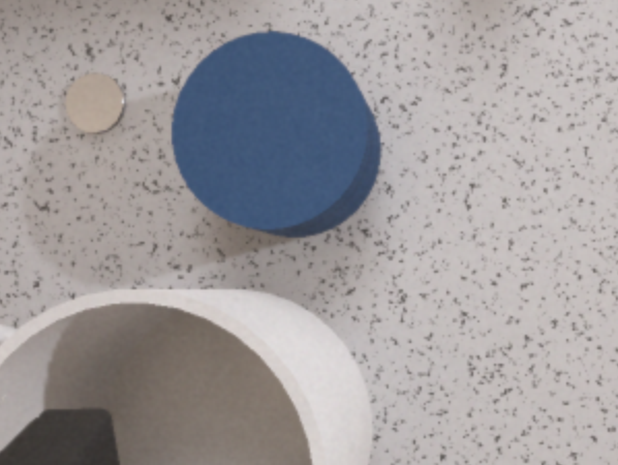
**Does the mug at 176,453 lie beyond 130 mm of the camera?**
yes

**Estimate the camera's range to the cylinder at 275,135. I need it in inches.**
8.5 in

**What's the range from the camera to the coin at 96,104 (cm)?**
26.2 cm

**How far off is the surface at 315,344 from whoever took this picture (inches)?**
8.2 in

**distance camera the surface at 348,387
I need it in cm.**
21.4 cm

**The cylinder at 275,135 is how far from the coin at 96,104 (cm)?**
7.5 cm

